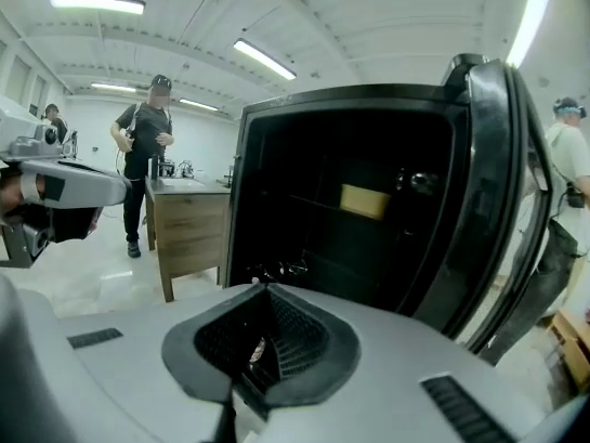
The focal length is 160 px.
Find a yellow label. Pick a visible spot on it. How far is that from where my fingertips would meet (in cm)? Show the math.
Where the fingertips would meet: pixel (263, 278), depth ≈ 10.7 cm
Yellow label: pixel (365, 198), depth ≈ 30.2 cm
Forward = object depth − fingertip depth = 30.2 − 10.7 = 19.5 cm
Right of the fingertips ≈ 19.2 cm
Down from the fingertips ≈ -6.0 cm
Total distance = √(forward² + right² + down²) = √(19.5² + 19.2² + (-6.0)²) = 28.0 cm
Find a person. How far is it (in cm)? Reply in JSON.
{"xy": [143, 160], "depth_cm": 115.9}
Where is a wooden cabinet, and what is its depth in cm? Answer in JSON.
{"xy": [189, 226], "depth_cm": 89.9}
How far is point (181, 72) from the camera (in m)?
2.833
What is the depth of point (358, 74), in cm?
216.9
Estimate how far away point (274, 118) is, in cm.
27.4
